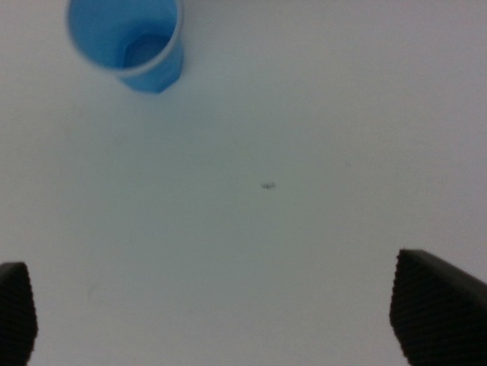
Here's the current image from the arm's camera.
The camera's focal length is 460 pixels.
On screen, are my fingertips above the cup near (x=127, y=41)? no
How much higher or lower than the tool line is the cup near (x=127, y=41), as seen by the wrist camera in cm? 5.4 up
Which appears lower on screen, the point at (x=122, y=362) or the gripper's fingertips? the point at (x=122, y=362)
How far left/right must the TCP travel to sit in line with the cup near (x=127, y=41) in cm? 5.7 to the left
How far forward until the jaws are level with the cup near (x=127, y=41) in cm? 24.8
